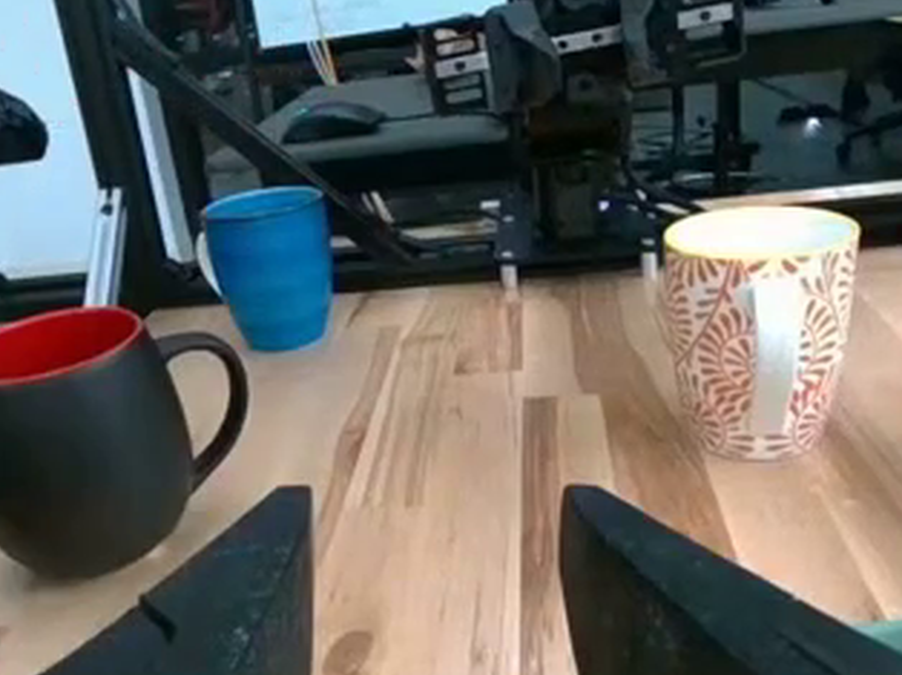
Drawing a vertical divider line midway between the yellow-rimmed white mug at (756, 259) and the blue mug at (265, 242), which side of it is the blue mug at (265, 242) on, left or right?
left
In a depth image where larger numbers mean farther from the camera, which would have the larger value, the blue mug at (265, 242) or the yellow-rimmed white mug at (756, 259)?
the blue mug
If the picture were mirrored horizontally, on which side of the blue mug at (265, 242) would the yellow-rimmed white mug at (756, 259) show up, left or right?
left
